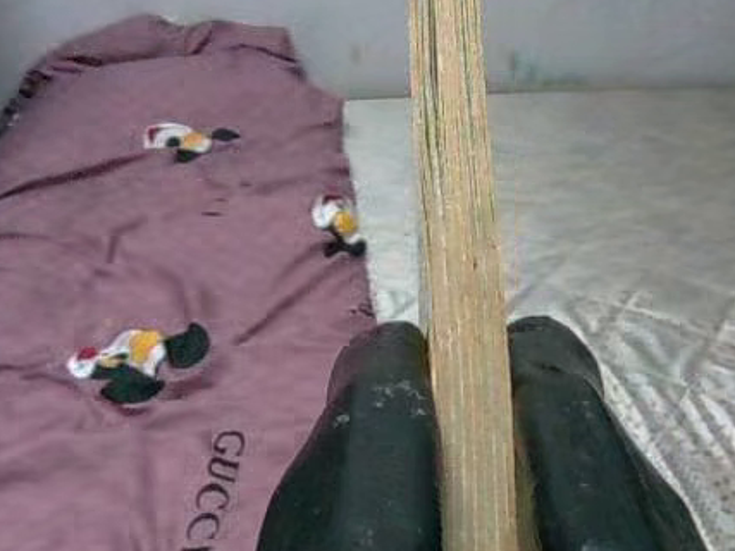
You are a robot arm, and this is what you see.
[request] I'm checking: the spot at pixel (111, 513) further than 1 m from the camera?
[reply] Nope
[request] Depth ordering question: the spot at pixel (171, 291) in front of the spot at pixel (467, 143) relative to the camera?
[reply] Nope
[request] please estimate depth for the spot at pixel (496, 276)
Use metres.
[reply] ~0.083 m
